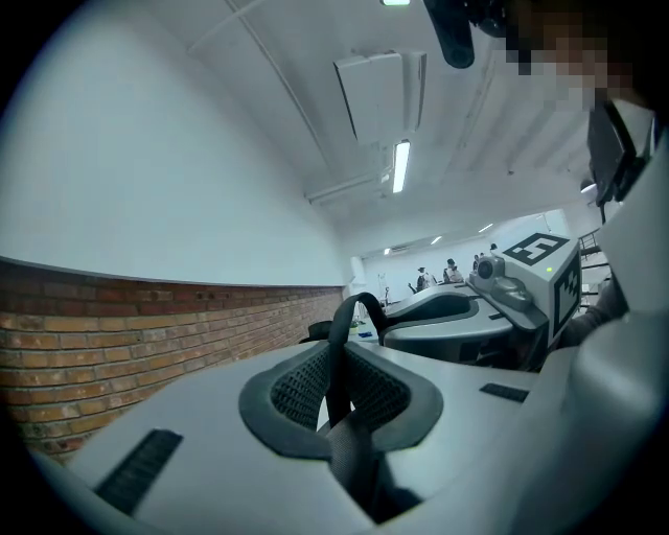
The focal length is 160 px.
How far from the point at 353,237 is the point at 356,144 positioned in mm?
2089

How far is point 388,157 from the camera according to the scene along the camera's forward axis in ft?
6.250

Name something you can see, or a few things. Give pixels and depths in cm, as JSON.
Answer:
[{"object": "strip light", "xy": [400, 166], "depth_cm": 197.5}]

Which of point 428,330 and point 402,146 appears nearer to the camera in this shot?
point 428,330

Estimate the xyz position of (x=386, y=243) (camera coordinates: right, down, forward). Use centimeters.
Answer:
(119.4, -46.6, 355.7)

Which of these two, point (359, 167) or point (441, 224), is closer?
point (359, 167)

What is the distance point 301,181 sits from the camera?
7.268ft

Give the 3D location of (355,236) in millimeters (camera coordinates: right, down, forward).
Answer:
(503, -656, 3731)

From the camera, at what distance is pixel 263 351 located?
106.2cm

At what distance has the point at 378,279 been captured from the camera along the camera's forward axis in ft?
20.775

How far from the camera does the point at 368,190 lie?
2.777 meters

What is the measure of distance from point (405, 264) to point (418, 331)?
6541 mm

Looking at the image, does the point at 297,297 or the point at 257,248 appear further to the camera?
the point at 297,297

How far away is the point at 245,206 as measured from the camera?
1014 mm

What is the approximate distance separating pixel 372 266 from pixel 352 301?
647.6 cm

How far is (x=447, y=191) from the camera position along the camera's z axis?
3.131 meters

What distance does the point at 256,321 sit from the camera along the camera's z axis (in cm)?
108.3

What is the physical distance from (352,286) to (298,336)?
235.6cm
